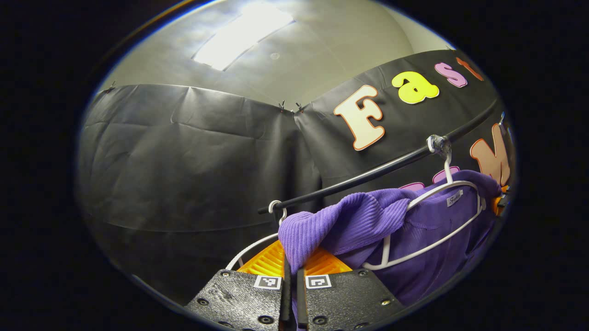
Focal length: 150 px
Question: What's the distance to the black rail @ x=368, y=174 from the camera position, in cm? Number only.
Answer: 21.7

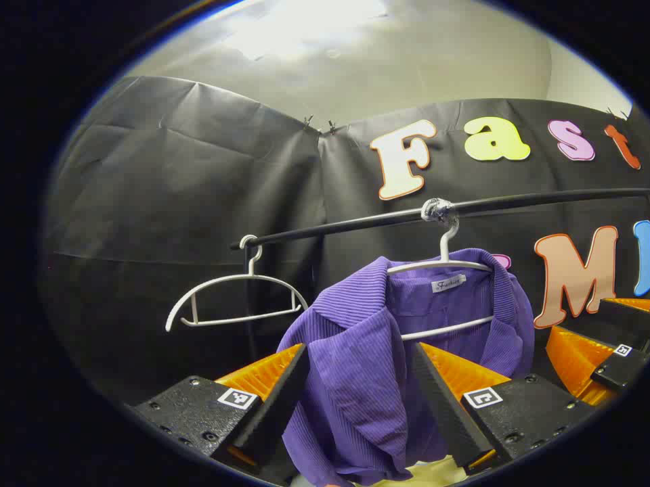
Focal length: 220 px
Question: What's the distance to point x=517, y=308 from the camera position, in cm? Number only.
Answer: 19.2

